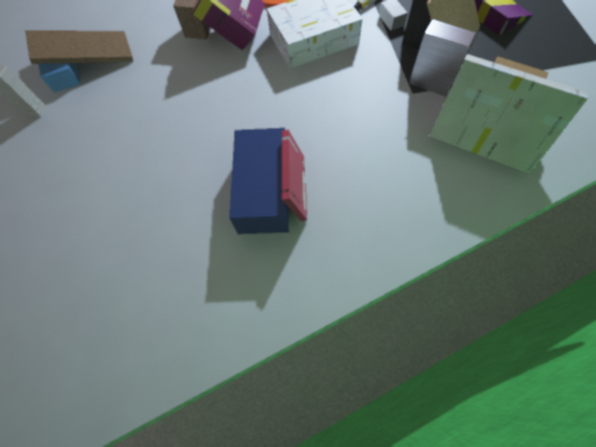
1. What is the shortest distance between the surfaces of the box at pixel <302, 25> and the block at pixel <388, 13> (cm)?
6.6
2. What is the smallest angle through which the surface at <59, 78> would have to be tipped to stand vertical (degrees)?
1
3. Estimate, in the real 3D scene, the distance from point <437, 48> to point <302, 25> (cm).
22.5
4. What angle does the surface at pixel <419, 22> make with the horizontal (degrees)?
90
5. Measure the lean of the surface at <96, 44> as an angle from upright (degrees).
70
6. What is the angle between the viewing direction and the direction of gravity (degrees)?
24
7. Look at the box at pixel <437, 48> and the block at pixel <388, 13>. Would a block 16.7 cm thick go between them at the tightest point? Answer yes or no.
no
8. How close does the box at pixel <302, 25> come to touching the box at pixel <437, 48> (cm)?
11.5
